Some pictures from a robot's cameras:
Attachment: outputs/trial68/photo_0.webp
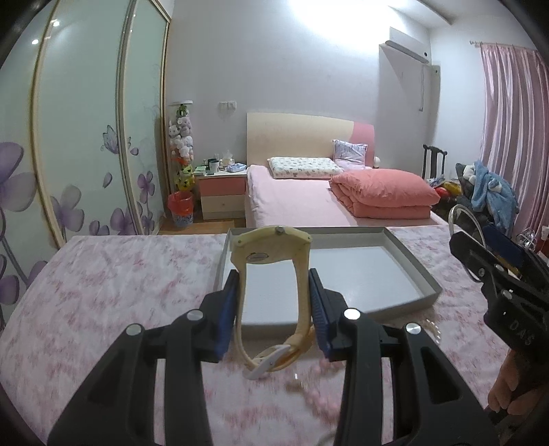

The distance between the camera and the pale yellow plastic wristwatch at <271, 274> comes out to 12.9 inches.
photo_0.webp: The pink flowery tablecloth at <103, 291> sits 9.8 inches from the camera.
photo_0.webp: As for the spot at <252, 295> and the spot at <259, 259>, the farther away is the spot at <252, 295>.
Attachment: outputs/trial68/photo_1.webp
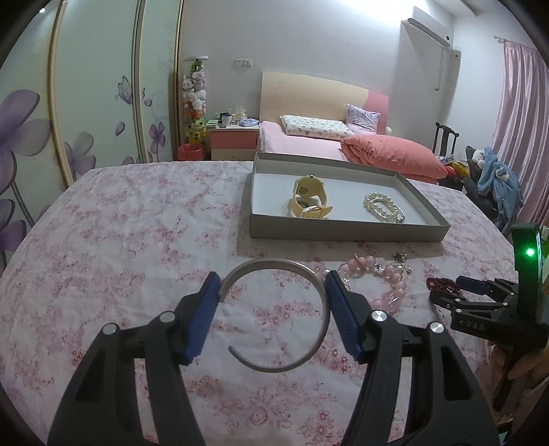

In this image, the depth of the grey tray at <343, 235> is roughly 10.0 inches.
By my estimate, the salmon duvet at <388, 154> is 42.9 inches from the camera.
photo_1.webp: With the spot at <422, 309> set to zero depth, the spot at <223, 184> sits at 6.8 inches.
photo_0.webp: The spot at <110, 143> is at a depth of 38.1 inches.
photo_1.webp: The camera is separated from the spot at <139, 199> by 11.6 inches.
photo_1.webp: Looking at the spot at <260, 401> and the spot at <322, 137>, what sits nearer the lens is the spot at <260, 401>.
